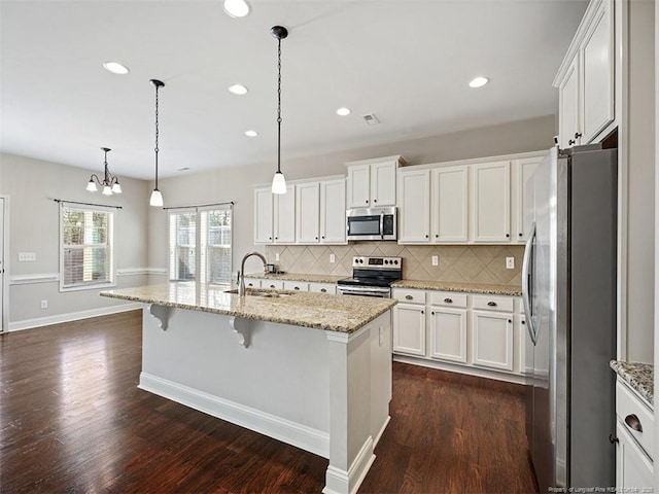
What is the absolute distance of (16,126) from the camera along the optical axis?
3586mm

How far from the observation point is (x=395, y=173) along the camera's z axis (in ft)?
12.4

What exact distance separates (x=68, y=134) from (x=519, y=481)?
5.67 metres

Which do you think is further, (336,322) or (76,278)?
(76,278)

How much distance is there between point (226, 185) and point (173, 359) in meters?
3.77

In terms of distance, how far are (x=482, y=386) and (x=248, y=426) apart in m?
2.24

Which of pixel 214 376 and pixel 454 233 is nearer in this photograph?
pixel 214 376

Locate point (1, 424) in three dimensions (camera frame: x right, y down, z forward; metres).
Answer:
(-2.48, 1.34, 2.28)

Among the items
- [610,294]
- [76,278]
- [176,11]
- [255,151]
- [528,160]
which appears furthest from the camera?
[76,278]

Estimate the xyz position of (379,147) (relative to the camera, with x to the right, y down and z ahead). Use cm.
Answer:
(71, -142, 430)

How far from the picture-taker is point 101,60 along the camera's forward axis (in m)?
2.31

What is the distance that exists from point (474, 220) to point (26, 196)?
6695 millimetres

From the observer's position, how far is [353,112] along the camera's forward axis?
327 centimetres

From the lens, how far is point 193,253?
611cm

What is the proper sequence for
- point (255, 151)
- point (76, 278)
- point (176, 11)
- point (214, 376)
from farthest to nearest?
point (76, 278) → point (255, 151) → point (214, 376) → point (176, 11)

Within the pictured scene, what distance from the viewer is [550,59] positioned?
2.31 m

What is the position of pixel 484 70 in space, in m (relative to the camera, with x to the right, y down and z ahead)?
(1.27, -1.45, 2.47)

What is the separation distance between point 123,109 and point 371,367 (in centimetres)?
353

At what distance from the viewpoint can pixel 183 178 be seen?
20.5 ft

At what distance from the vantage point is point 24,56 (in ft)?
7.41

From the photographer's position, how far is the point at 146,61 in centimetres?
233

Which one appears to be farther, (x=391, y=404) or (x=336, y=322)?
(x=391, y=404)

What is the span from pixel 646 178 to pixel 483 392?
2.34 m
